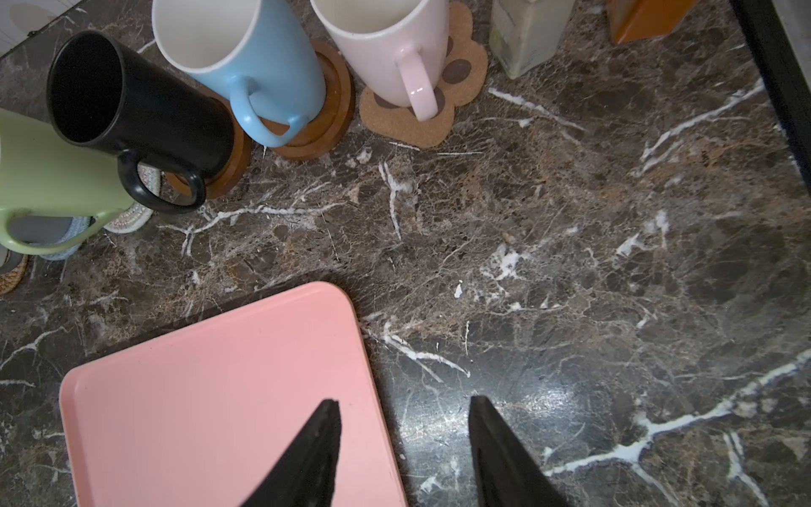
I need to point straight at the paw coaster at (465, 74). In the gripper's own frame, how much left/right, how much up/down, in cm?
The alignment correction needed for the paw coaster at (465, 74) in the gripper's own frame is 5.6 cm to the right and 10.5 cm up.
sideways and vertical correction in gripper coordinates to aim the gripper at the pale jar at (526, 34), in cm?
The sideways and vertical offset from the gripper's axis to the pale jar at (526, 34) is 8.5 cm to the right and 12.4 cm up.
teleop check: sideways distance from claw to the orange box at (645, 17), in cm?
For the orange box at (645, 17): 17.1 cm to the right.
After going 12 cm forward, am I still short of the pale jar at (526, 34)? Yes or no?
yes
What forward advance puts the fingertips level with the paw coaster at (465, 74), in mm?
223 mm forward.
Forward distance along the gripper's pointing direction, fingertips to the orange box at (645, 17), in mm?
That'd be 184 mm.
